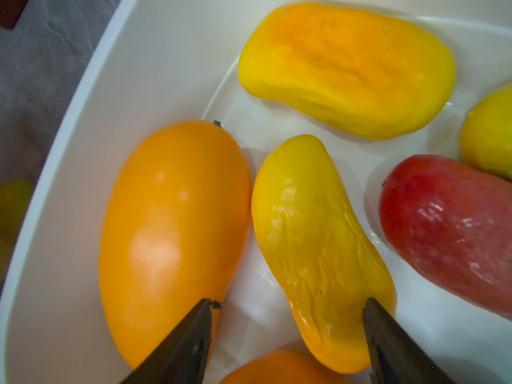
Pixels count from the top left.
Prompt: If the robot grabbed the red mango @ (485, 250) when it meant to grab the large orange mango @ (172, 232), did it err to the left or right? Answer in JSON.
Response: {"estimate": "right"}

Prompt: Does nudging the red mango @ (485, 250) on its left side, as the camera sees it, move it closer or farther, relative to the small yellow mango @ (319, 252)? Answer in JSON.
Response: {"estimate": "farther"}

Prompt: From the camera's view, can you rule out the small yellow mango @ (319, 252) being to the right of the large orange mango @ (172, 232)? Answer in JSON.
Response: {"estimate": "no"}

